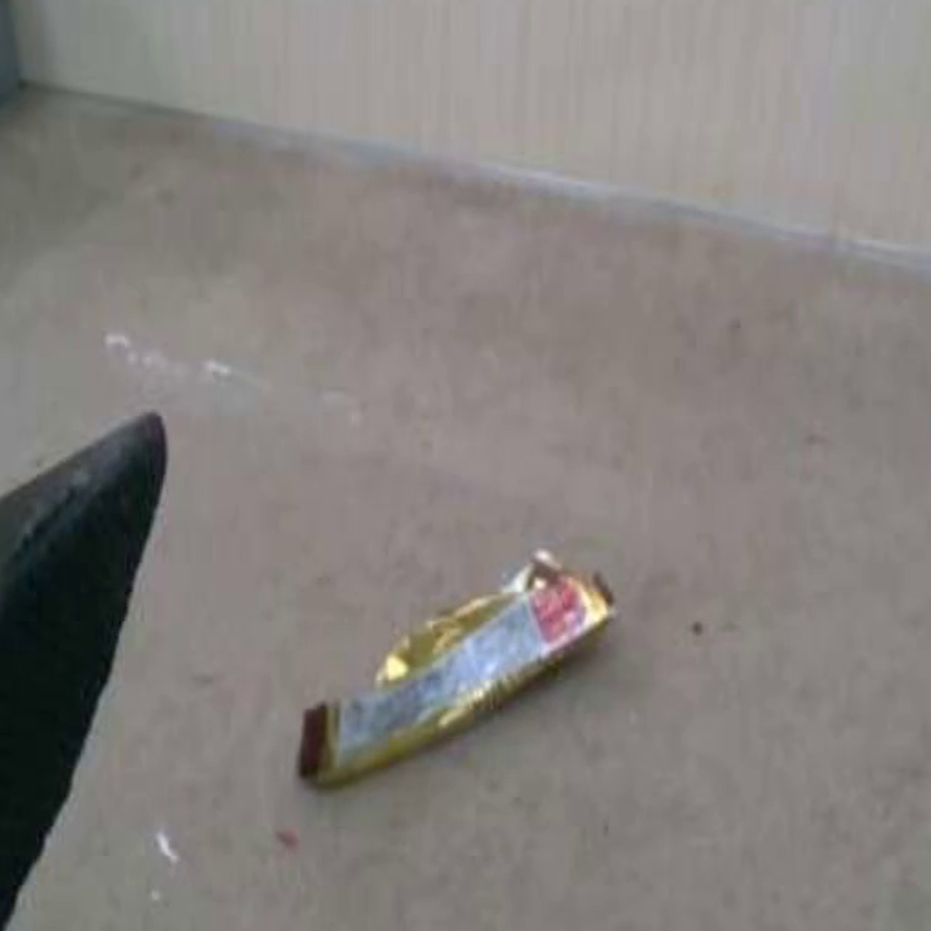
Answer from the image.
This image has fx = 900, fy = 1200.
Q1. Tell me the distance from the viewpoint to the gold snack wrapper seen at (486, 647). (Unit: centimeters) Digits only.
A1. 49.9

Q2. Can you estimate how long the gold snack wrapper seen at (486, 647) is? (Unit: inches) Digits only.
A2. 7.6

